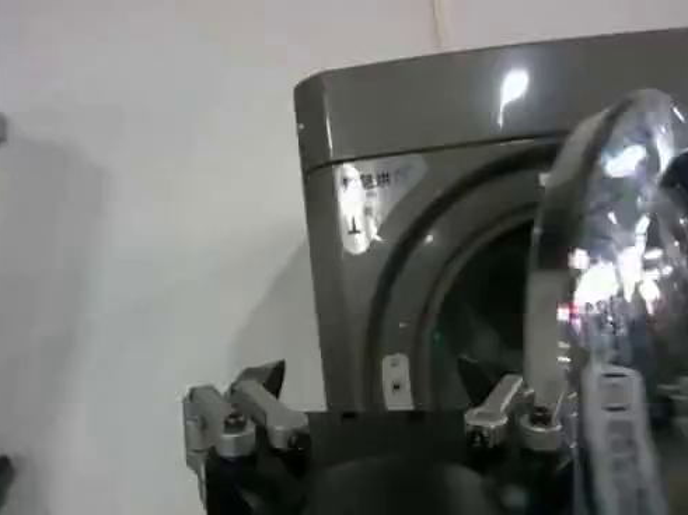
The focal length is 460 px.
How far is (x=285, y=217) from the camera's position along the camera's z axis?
4.464ft

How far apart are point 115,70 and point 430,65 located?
123.0 centimetres

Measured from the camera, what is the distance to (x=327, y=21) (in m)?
1.478

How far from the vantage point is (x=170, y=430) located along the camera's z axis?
4.117 ft

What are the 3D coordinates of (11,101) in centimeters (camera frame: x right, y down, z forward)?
(-103.0, -48.5, 145.7)

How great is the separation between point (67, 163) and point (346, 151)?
3.824ft

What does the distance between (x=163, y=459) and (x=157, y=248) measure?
584mm

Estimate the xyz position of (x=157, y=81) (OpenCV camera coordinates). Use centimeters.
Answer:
(-58.0, -54.7, 145.6)

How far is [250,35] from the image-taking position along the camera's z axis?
1476 millimetres

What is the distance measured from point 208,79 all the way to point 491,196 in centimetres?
115.1

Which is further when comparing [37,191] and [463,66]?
[37,191]

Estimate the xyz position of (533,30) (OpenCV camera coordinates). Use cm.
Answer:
(60.1, -72.3, 145.4)

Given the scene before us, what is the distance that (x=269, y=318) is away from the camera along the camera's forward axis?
130.9 centimetres

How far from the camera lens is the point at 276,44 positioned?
1468mm

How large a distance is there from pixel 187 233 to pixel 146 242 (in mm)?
121

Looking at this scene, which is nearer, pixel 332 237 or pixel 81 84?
pixel 332 237

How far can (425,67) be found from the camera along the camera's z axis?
62.4 cm

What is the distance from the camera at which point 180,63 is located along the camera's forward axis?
146.5 centimetres

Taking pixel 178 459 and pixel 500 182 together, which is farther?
pixel 178 459

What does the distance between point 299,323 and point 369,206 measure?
0.759m

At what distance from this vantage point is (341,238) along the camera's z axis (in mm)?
605
